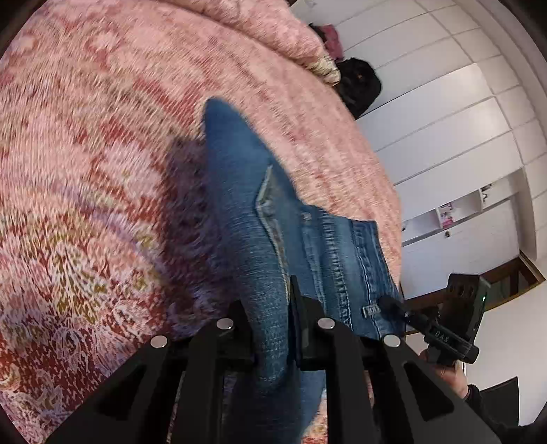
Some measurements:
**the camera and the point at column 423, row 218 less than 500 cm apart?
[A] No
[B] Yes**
B

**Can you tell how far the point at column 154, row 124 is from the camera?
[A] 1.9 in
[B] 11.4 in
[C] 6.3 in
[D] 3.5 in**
C

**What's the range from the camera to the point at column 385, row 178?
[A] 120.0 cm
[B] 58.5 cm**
A

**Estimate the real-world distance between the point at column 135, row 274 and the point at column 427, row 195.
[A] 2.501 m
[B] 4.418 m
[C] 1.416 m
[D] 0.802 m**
A

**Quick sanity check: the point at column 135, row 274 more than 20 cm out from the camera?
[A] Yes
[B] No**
B

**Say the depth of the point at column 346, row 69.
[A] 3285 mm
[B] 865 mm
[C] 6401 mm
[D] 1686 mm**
D

